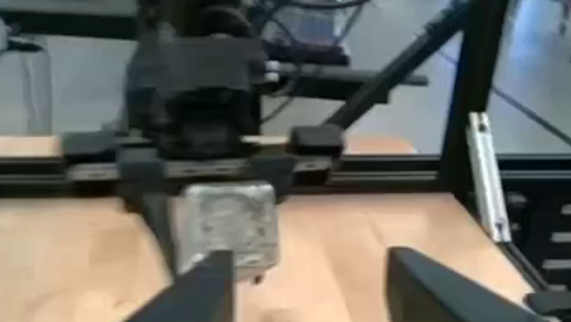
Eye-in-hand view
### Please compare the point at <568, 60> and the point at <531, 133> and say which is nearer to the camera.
point at <531, 133>

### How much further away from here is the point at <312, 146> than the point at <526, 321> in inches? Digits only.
10.8

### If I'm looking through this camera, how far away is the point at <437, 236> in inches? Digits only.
23.6

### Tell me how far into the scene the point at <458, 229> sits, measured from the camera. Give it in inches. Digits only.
24.2

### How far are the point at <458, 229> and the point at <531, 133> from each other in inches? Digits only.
107.4

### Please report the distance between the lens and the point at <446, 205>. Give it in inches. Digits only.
26.0

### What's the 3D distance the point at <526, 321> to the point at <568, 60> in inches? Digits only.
196.2

